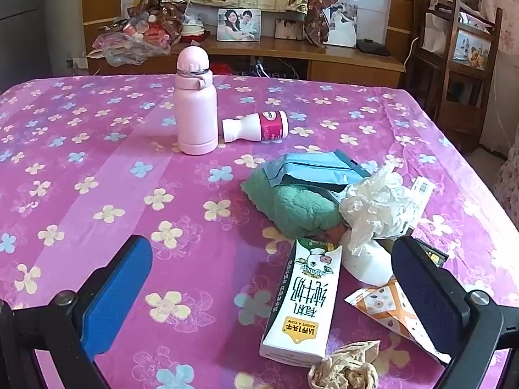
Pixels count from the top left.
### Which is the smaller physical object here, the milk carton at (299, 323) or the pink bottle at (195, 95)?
milk carton

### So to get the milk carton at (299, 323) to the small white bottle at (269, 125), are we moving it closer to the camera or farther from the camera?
farther

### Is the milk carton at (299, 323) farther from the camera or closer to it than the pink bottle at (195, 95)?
closer

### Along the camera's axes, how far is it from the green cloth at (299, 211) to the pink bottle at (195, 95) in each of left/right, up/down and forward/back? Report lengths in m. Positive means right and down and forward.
[-0.138, -0.146, +0.104]

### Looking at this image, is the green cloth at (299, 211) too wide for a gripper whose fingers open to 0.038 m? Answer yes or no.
yes

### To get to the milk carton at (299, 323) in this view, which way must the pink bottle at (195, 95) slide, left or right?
right

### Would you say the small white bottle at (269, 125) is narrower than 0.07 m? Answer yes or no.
yes

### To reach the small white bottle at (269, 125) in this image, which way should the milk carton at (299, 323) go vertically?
up

